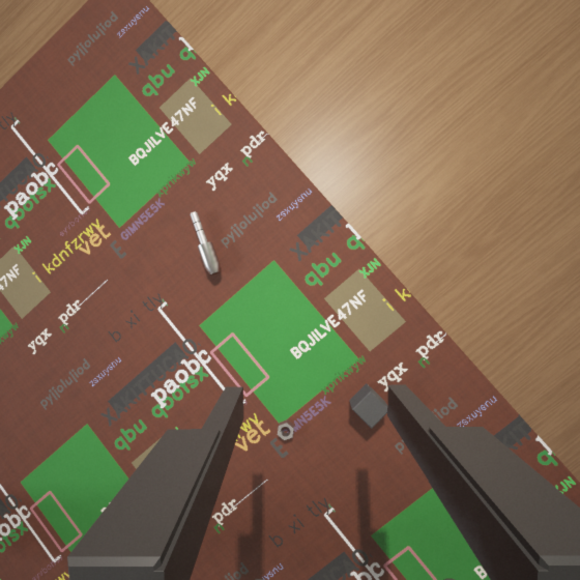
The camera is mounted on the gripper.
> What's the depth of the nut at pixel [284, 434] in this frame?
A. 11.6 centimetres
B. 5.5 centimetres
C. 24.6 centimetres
C. 24.6 centimetres
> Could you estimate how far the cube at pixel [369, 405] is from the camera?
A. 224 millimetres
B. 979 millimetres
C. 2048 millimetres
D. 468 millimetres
A. 224 millimetres
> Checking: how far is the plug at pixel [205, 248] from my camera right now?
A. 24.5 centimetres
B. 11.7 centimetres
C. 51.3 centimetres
A. 24.5 centimetres
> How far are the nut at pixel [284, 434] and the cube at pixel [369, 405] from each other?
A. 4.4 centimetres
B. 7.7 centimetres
B. 7.7 centimetres
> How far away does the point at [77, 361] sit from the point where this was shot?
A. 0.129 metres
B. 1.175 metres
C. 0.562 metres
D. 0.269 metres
D. 0.269 metres
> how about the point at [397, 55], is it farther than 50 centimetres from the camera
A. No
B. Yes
B. Yes
